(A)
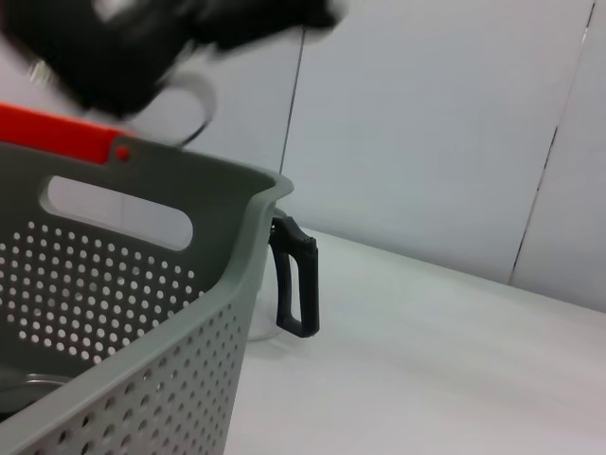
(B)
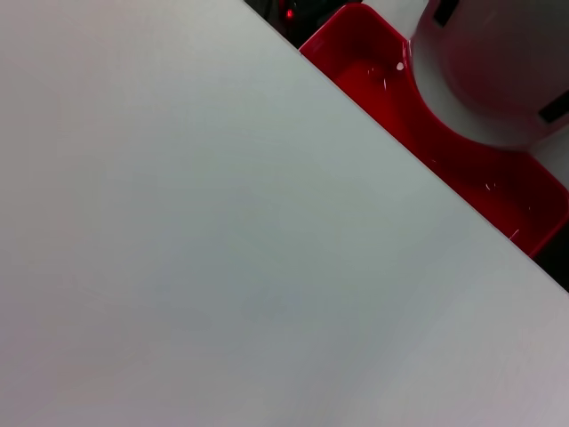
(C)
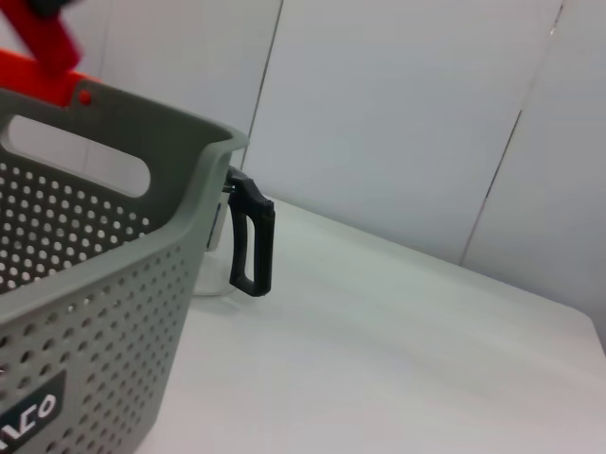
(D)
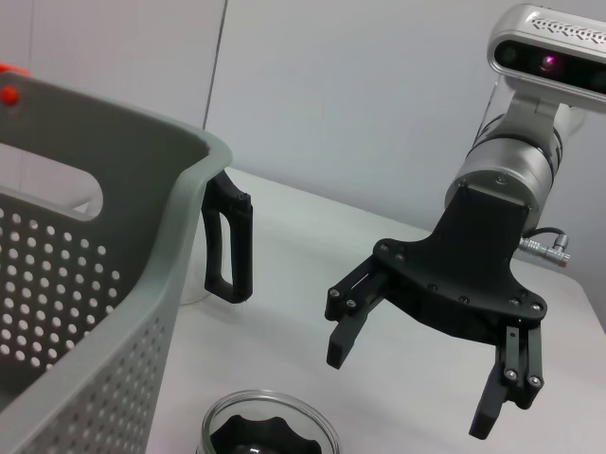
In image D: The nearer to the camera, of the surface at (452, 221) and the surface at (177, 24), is the surface at (452, 221).
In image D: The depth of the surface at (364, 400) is 0.428 m.
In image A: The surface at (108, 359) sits 0.177 m from the camera.
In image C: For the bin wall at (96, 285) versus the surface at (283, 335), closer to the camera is the bin wall at (96, 285).
